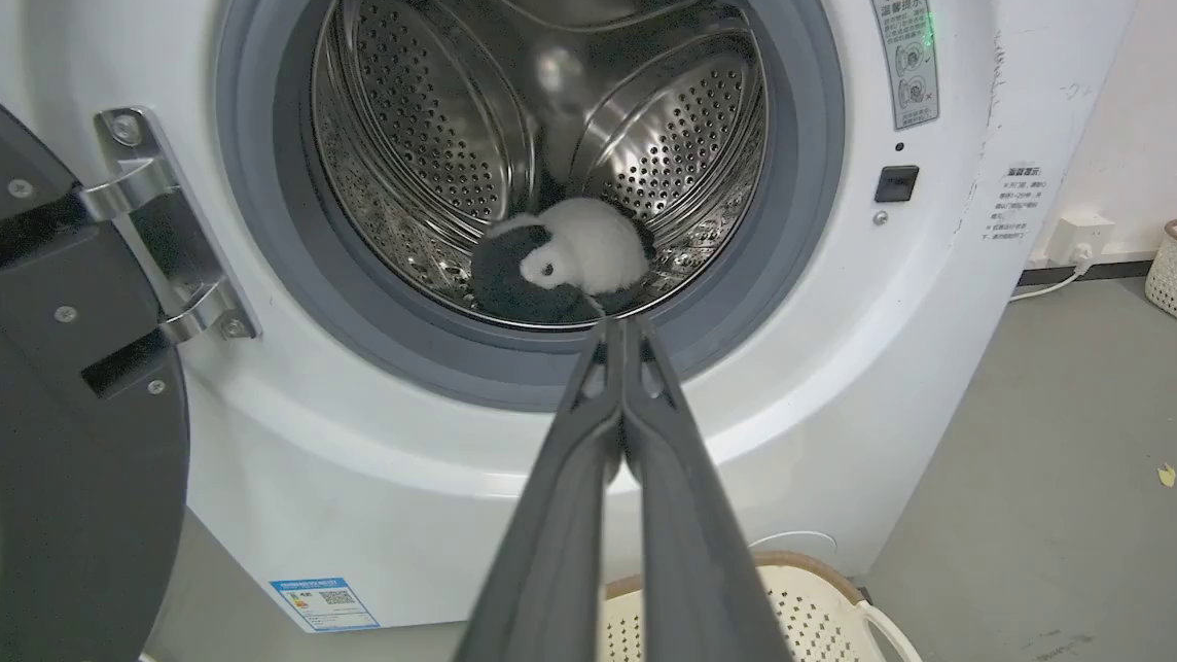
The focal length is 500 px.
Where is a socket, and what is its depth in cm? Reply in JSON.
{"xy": [1080, 227], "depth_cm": 92.6}
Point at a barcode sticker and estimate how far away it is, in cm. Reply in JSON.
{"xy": [322, 597], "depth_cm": 46.7}
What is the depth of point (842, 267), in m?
0.33
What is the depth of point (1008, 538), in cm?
60.5
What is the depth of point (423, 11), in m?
0.55
